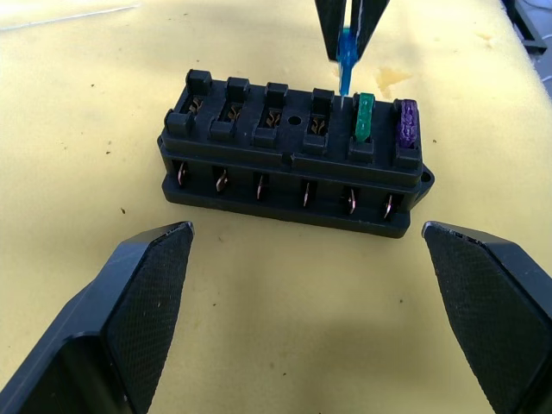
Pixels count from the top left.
Sanity check: how long is the black fuse box really? (in cm) Just the number. -> 10.2
Could you tell me the width of the black fuse box? (in cm) Just the number. -> 5.2
how far the purple fuse located at column 408, row 122 from the green fuse located at column 364, row 116
(in cm) Just the number. -> 1.6
What distance separates the purple fuse located at column 408, row 122 from the camera? (in cm) Just the number. -> 11.8
